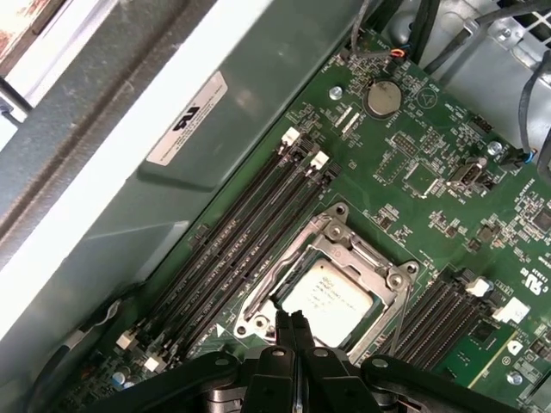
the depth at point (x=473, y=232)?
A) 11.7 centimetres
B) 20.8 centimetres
B
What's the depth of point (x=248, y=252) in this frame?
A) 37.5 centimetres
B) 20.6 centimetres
B
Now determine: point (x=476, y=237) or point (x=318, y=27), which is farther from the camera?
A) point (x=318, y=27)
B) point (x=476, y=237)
B
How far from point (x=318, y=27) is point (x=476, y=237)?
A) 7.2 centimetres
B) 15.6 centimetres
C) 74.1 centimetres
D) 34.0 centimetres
B
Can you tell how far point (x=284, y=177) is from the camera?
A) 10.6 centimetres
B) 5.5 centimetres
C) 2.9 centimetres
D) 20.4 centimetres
D
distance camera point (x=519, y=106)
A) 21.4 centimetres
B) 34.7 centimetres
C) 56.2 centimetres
A
